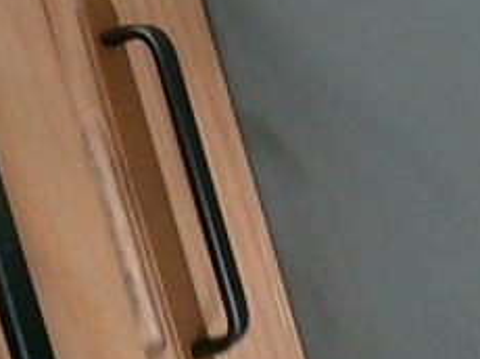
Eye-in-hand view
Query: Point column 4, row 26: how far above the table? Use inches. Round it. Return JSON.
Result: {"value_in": 8}
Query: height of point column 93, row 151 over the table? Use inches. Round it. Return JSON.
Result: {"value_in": 6}
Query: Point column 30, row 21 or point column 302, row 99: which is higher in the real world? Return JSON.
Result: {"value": "point column 30, row 21"}
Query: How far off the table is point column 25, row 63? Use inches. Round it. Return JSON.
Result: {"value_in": 8}
